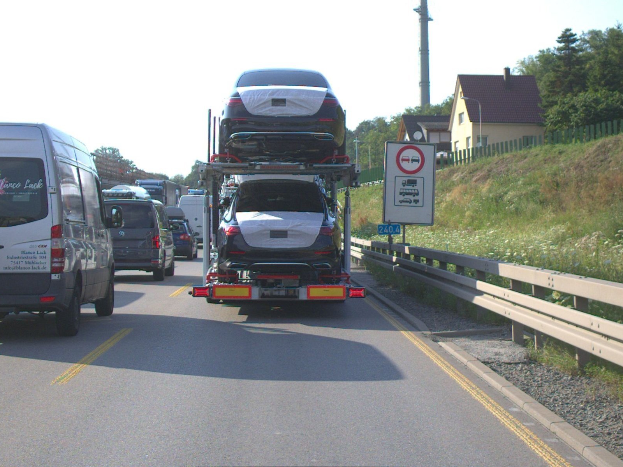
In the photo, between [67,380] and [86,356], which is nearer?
[67,380]

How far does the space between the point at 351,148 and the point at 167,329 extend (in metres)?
4.04

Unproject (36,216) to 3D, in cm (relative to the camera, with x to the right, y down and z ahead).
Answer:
(-313, -19, 1515)

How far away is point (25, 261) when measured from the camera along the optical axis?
15.0m

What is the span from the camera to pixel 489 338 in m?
17.1

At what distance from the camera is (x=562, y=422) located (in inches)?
378

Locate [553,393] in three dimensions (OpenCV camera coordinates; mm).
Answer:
(2057, 1355, 11411)

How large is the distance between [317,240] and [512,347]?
4.69m

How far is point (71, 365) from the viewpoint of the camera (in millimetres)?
13519

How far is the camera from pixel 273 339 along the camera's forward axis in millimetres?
16542

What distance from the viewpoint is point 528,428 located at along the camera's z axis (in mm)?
9675

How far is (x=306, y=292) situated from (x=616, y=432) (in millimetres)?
10040

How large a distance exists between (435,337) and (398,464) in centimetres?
857

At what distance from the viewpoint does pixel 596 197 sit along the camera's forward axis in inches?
2479

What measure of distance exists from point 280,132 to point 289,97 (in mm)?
546

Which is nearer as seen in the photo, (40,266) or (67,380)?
(67,380)

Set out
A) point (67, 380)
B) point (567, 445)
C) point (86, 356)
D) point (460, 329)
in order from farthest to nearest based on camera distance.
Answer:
point (460, 329), point (86, 356), point (67, 380), point (567, 445)

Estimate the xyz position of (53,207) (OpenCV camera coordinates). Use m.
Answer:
(-2.94, -0.30, 15.17)

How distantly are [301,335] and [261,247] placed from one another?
2176 mm

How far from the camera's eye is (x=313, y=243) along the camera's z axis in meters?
19.0

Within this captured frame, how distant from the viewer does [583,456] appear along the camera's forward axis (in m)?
8.49

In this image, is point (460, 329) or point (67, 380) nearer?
point (67, 380)

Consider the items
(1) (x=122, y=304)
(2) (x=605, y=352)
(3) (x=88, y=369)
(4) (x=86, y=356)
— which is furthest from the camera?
(1) (x=122, y=304)
